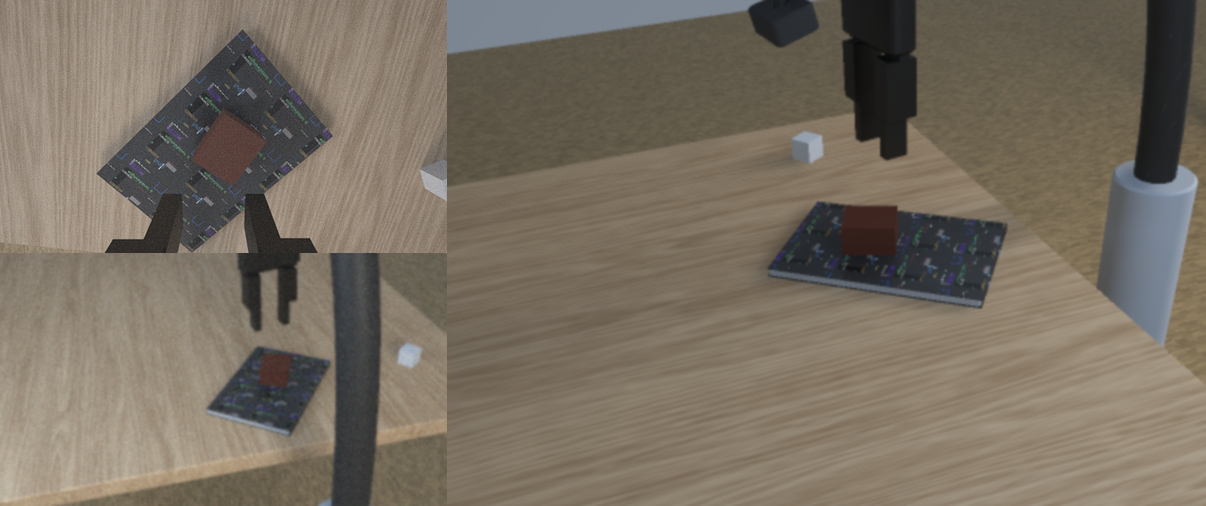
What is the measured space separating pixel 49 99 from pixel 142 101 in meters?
0.096

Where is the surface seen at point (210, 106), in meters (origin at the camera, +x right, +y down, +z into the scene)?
(-0.014, -0.021, 0.239)

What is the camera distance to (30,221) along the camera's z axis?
0.908 ft

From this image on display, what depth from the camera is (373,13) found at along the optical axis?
0.231 meters

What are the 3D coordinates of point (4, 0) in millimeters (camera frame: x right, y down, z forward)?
(-205, -118, 217)

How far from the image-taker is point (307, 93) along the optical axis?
249mm

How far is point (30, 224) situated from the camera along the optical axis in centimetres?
27.8

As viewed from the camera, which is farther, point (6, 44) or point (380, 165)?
point (380, 165)

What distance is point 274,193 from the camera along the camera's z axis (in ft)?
0.911

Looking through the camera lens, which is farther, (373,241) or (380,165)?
(373,241)

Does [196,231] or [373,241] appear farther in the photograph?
[373,241]

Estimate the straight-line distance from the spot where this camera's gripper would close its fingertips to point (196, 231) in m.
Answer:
0.157

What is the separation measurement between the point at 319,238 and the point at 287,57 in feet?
0.751

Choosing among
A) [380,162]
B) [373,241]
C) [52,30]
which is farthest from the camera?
[373,241]

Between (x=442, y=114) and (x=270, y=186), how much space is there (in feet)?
0.682

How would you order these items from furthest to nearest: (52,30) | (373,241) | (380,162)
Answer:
(373,241)
(380,162)
(52,30)

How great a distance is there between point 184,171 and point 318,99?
0.167 meters

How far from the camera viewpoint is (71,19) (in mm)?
223

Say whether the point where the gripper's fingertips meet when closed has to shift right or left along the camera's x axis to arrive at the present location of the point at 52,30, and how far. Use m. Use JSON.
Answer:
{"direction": "left", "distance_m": 0.160}

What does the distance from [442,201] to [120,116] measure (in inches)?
15.68

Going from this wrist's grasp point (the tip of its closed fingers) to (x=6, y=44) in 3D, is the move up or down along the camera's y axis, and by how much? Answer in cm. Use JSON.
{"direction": "up", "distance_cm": 13.2}

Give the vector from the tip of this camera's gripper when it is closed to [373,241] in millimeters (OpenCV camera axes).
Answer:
(200, 97, 159)

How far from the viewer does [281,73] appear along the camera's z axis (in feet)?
0.796

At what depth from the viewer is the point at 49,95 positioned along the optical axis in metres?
0.240

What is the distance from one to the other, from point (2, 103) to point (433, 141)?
0.475m

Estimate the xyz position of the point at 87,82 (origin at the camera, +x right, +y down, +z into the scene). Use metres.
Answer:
(-0.140, -0.045, 0.239)

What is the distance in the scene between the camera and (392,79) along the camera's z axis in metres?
0.248
